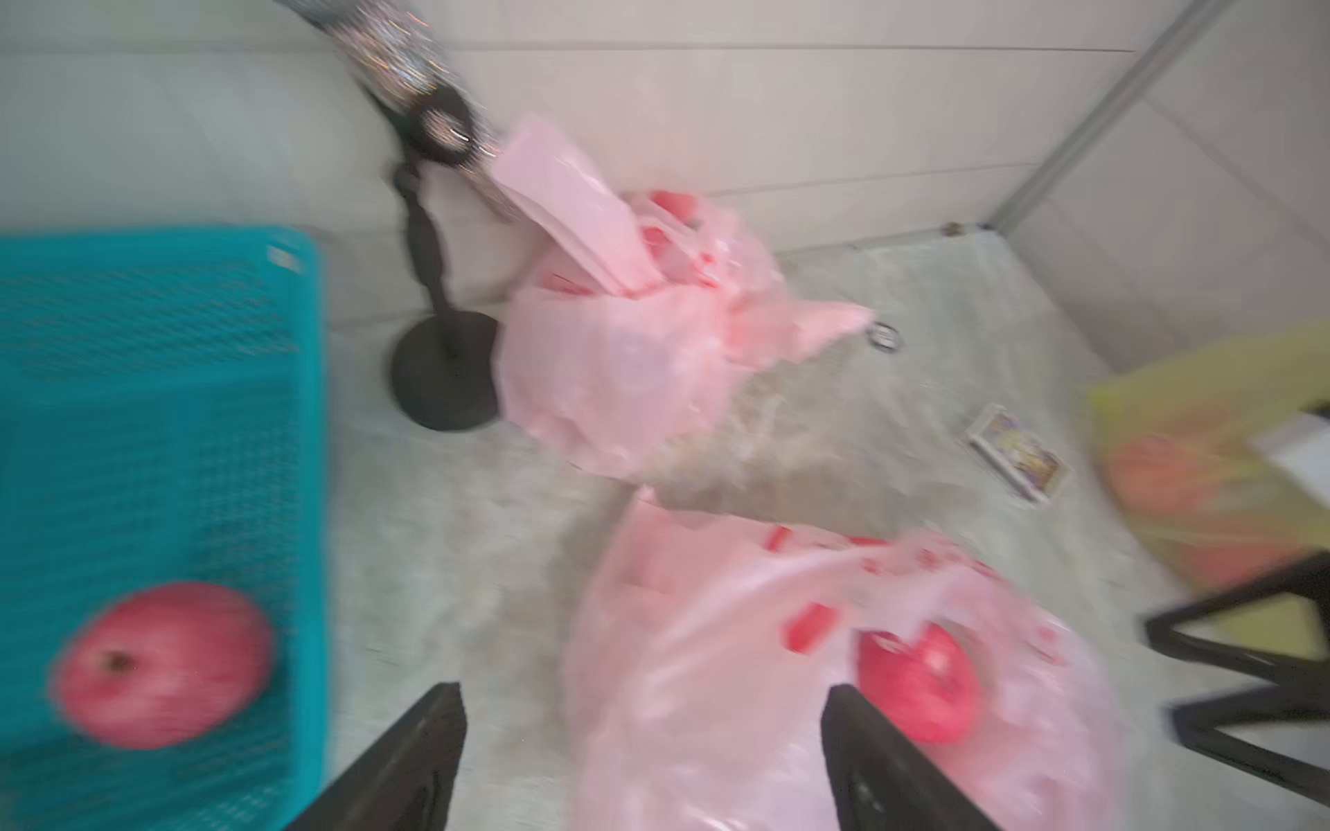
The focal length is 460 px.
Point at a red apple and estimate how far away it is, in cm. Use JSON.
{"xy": [168, 665], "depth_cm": 23.1}
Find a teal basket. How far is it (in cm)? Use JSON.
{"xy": [163, 344], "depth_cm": 33.7}
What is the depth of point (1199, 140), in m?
0.499
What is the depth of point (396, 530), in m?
0.338
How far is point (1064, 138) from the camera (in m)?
0.556
